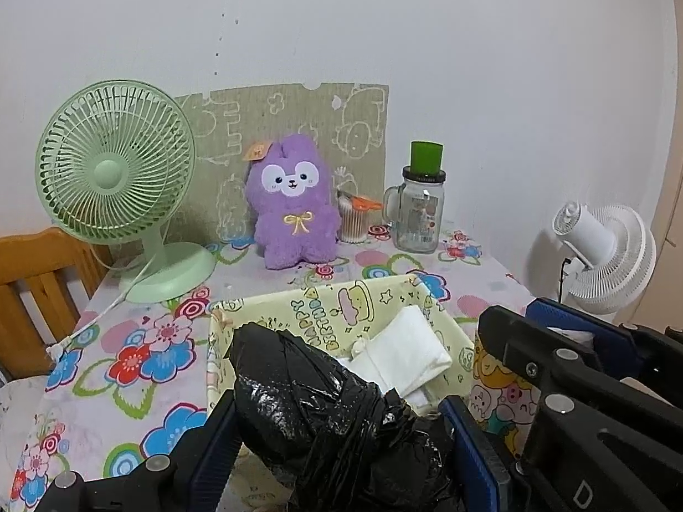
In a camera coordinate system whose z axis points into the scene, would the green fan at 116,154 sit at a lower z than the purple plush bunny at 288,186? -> Yes.
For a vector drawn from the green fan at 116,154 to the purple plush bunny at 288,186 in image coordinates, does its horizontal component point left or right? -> Right.
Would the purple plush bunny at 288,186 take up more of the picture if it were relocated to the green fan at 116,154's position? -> Yes.
